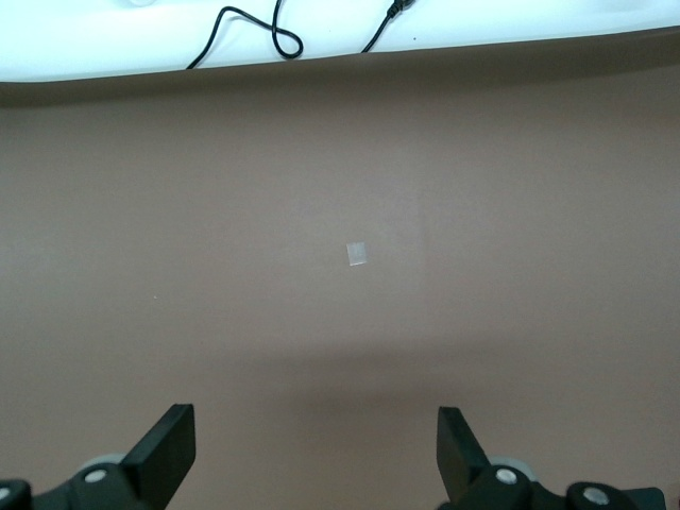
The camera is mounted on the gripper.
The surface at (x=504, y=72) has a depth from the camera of 56.3 cm.
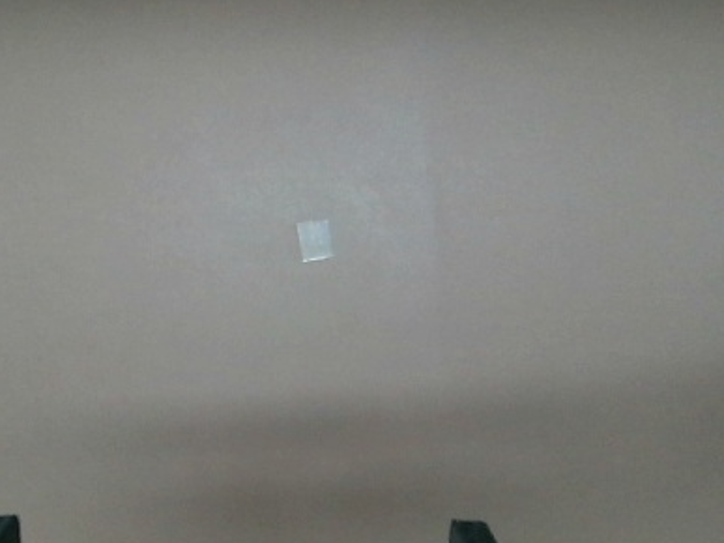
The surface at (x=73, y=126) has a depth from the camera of 54.9 cm.
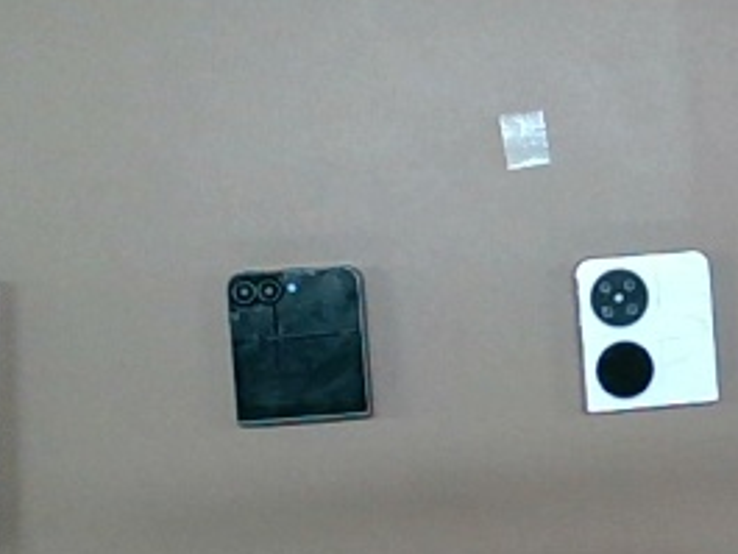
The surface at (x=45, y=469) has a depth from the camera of 63.2 cm.
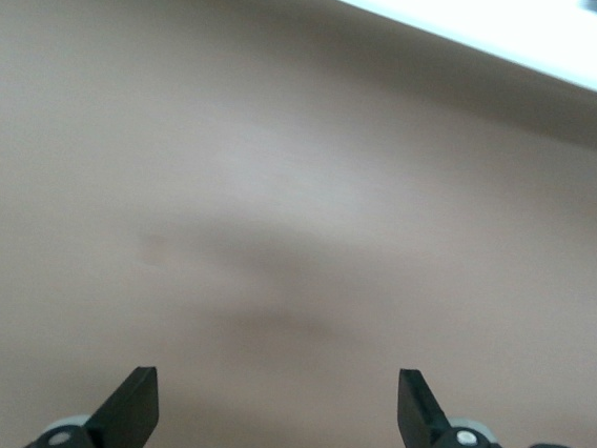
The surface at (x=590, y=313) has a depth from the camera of 40.1 cm.
